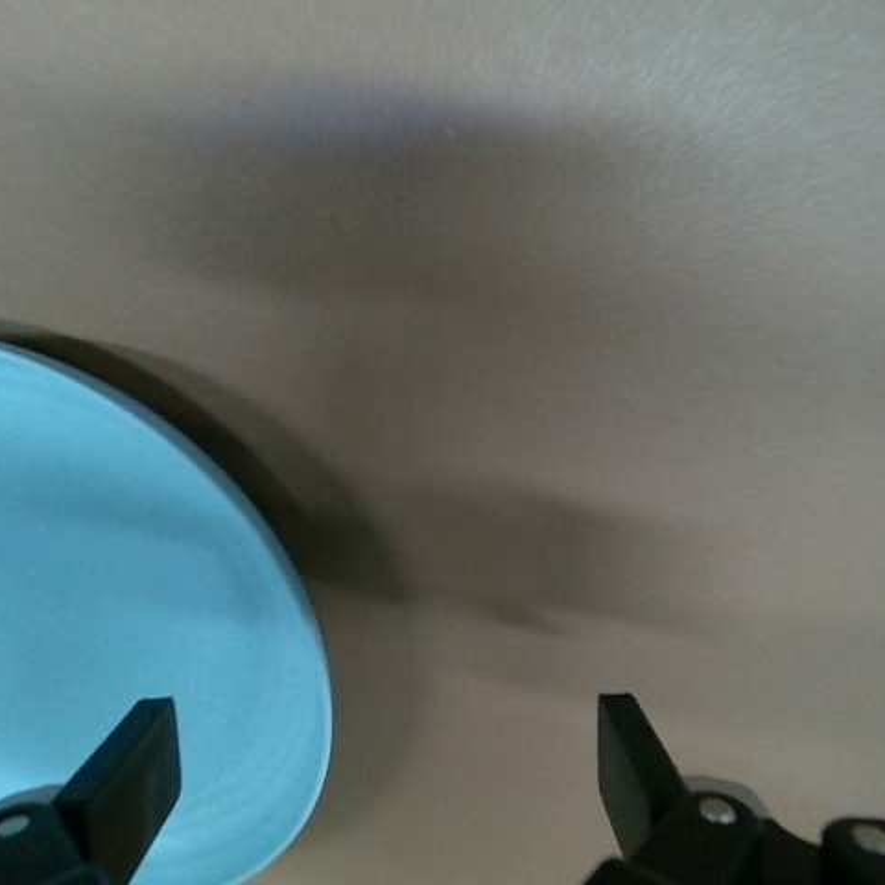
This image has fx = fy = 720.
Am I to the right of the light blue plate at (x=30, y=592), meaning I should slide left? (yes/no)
Yes
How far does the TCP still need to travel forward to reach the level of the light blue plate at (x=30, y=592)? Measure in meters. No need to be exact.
0.05
